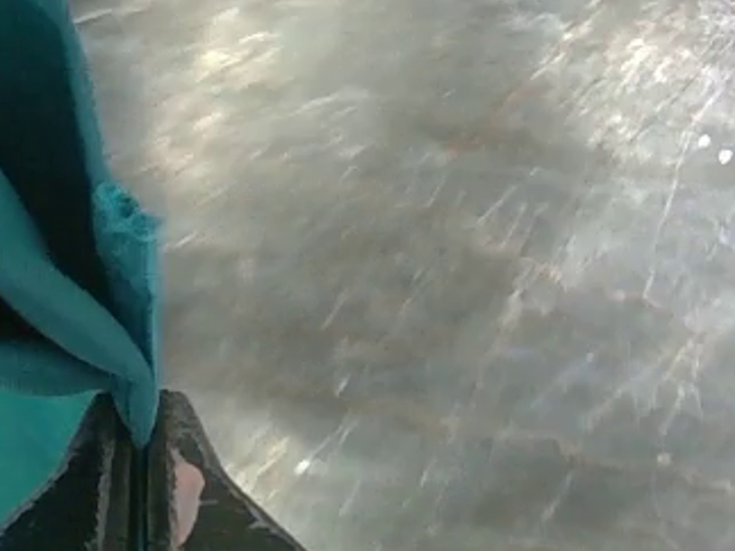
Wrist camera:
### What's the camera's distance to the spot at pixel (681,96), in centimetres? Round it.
23 centimetres

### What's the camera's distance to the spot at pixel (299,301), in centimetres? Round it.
24 centimetres

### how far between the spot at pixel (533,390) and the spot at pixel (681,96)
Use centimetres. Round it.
9 centimetres

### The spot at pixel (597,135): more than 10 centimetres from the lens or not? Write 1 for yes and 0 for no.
1

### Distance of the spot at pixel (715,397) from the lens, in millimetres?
294 millimetres

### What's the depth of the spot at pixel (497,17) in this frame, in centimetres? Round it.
21 centimetres

